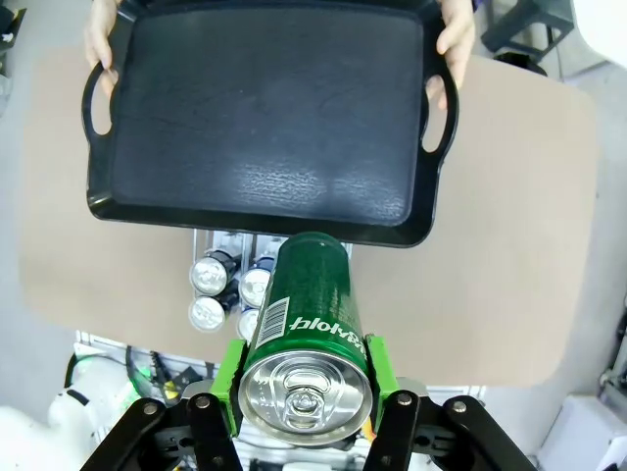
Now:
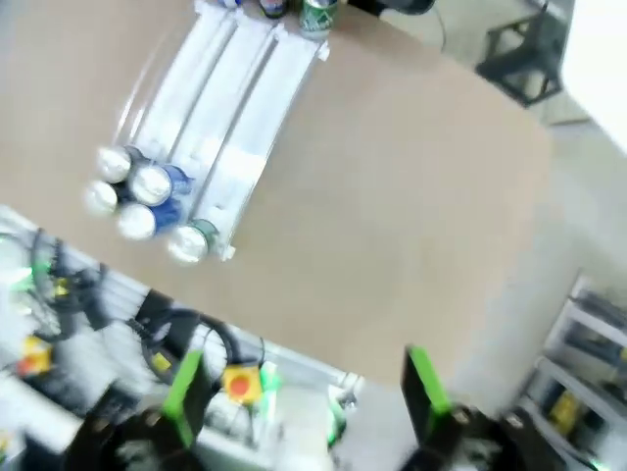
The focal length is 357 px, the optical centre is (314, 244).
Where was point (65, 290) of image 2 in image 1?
[173, 393]
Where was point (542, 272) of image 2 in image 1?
[605, 215]
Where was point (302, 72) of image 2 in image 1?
hidden
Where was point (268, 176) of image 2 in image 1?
hidden
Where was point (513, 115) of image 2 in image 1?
[553, 90]
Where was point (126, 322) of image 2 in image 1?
hidden
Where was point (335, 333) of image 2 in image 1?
[459, 357]
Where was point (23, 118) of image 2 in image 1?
[77, 246]
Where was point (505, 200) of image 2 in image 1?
[574, 178]
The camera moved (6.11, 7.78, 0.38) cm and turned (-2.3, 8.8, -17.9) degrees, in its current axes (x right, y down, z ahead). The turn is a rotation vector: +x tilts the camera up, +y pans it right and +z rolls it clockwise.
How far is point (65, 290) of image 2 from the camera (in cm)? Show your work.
Same point in image 1: (173, 393)
Lens distortion: too large to triangulate
Depth ≈ 69.3 cm
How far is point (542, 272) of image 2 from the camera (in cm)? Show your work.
Same point in image 1: (605, 215)
Lens distortion: too large to triangulate
Depth ≈ 162.8 cm
